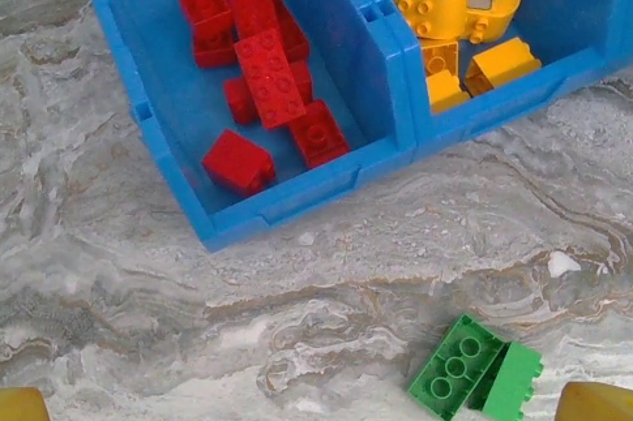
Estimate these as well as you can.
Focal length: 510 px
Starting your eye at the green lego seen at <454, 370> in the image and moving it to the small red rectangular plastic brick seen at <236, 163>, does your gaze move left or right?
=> left
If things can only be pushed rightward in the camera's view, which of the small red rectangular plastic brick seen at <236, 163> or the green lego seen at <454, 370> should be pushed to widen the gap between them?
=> the green lego
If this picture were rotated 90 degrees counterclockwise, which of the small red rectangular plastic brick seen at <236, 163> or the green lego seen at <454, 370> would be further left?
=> the small red rectangular plastic brick
